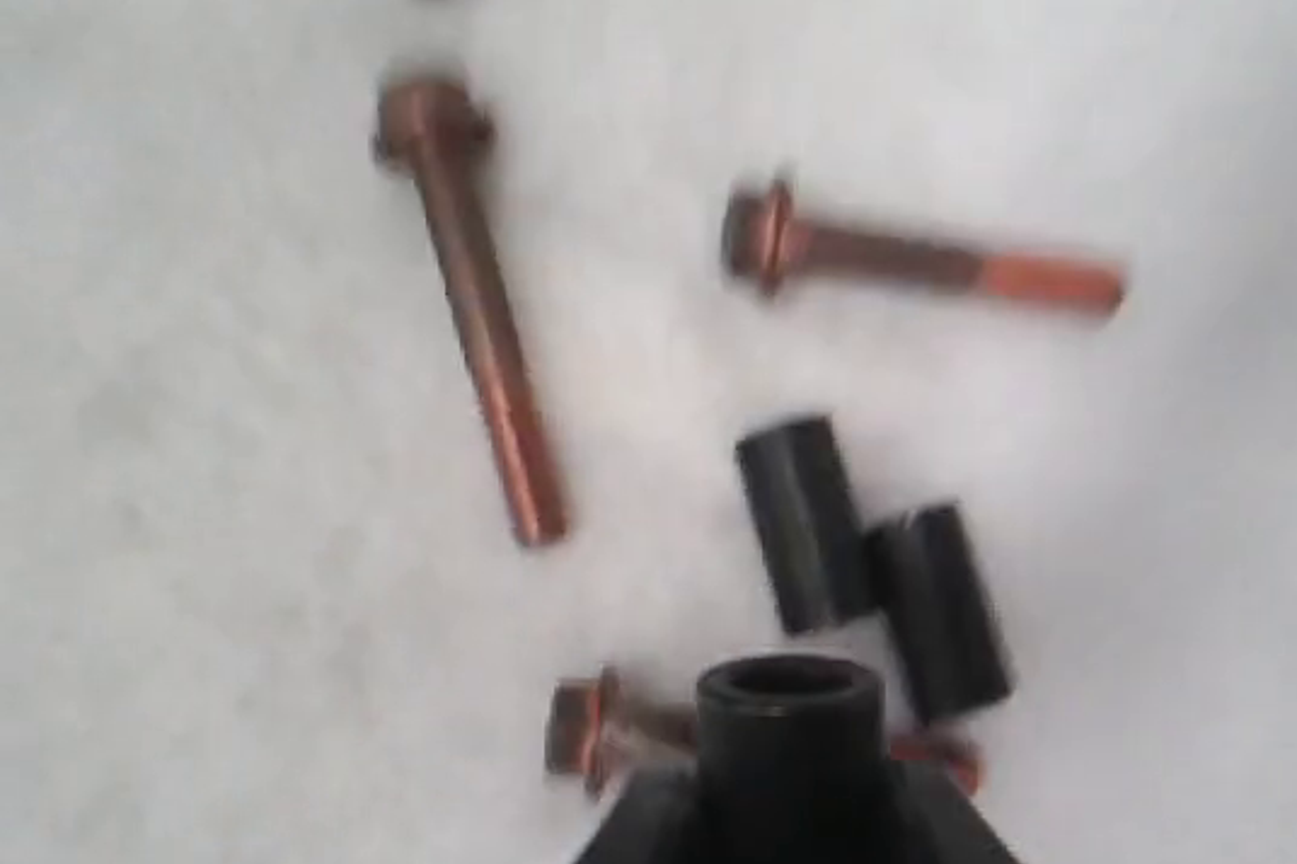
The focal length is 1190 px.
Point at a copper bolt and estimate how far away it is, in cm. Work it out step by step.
Pixel: (431, 131)
Endpoints: (411, 76), (558, 476)
Span in the image = sqrt((558 - 411)^2 + (476 - 76)^2) = 426 px
Physical span: about 6.2 cm
Distance = focal length * physical span / span in the image = 1190 * 6.2 / 426 = 17.3 cm
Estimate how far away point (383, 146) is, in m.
0.179
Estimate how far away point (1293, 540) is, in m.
0.209
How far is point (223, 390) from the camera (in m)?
0.180
